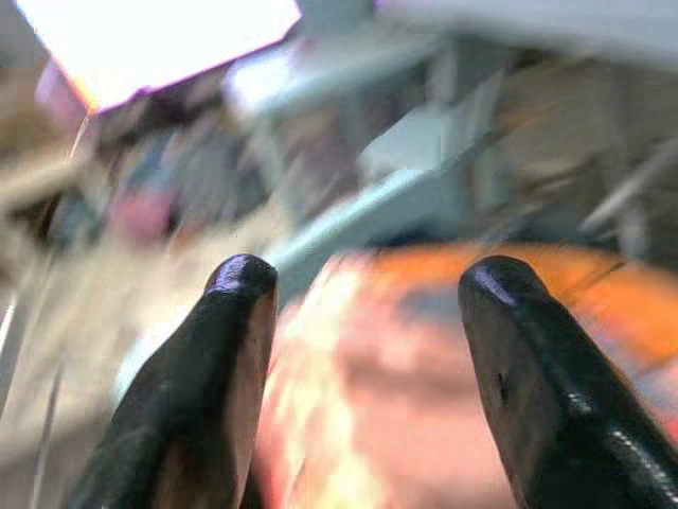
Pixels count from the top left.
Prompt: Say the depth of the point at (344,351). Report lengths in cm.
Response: Approx. 22.8 cm

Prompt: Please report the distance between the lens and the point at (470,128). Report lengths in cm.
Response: Approx. 104.7 cm

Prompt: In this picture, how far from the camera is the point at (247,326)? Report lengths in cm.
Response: Approx. 7.5 cm

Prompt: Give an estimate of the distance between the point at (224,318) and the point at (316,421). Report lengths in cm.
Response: Approx. 15.6 cm

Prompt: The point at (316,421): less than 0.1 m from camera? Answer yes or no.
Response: No

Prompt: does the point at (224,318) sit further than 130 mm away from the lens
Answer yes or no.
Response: No

